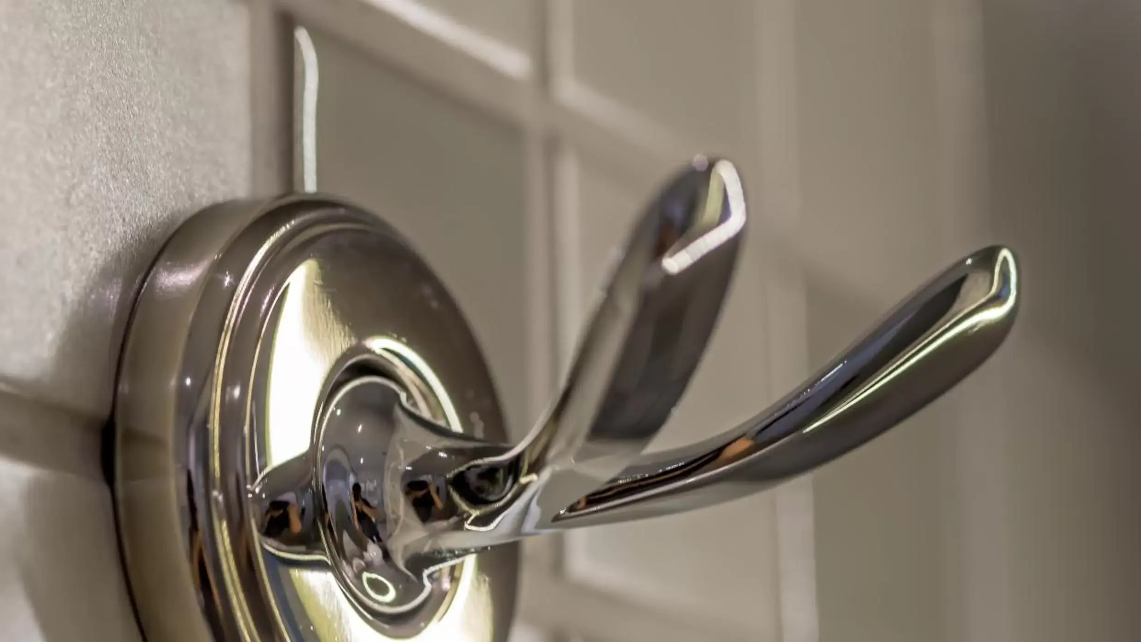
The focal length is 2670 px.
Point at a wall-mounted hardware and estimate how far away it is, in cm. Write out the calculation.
Pixel: (418, 470)
Edge pixels: (128, 574), (1011, 256)
Apparent size = sqrt((1011 - 128)^2 + (574 - 256)^2) = 939 px
Actual size ≈ 8.0 cm
Distance from the camera = focal length * actual size / apparent size = 2670 * 8.0 / 939 = 22.7 cm
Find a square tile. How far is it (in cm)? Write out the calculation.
Pixel: (715, 399)
Edge pixels: (611, 176), (719, 627)
Apparent size = sqrt((719 - 611)^2 + (627 - 176)^2) = 464 px
Actual size ≈ 5.4 cm
Distance from the camera = focal length * actual size / apparent size = 2670 * 5.4 / 464 = 31.1 cm
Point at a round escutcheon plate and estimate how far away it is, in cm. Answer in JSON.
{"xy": [212, 525], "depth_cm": 22.5}
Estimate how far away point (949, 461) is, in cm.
38.7
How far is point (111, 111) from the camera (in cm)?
23.2
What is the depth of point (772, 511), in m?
0.332
